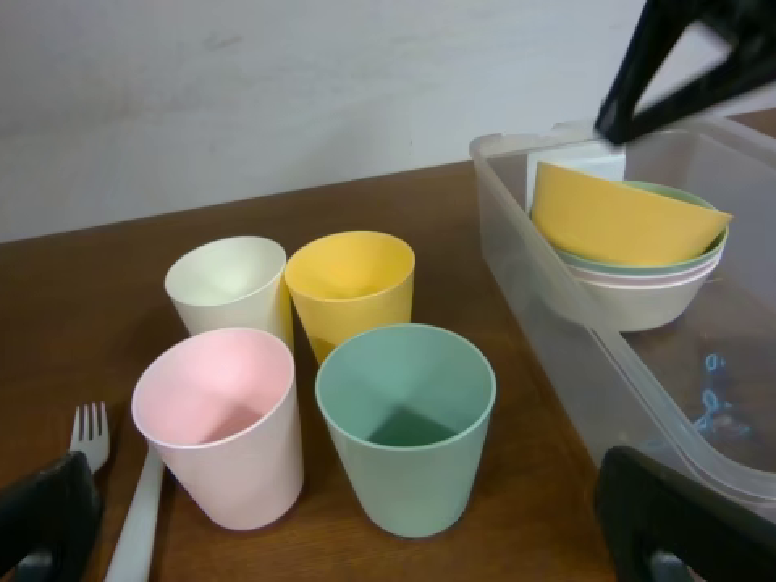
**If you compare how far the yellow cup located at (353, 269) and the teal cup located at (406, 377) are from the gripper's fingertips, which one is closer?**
The teal cup

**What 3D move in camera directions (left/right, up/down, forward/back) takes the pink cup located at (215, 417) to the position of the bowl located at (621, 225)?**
Right by 22.9 centimeters, then up by 10.7 centimeters, then forward by 1.2 centimeters

